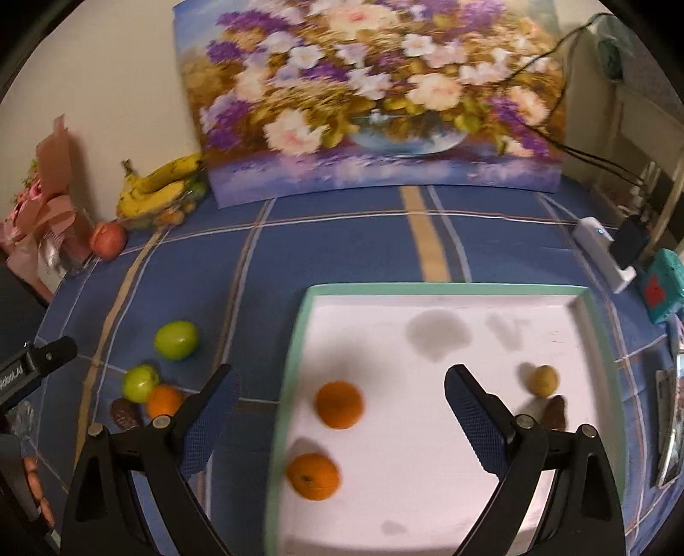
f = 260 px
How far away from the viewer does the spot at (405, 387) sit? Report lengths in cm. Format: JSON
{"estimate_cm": 19.0}
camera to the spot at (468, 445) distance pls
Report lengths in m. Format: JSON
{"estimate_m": 0.154}
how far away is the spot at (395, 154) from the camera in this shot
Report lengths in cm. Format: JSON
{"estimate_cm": 32.2}
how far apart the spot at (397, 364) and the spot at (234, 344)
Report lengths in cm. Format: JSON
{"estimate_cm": 15.2}
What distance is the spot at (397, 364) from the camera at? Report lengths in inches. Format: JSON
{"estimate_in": 8.0}
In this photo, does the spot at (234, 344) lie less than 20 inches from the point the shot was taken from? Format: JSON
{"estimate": true}
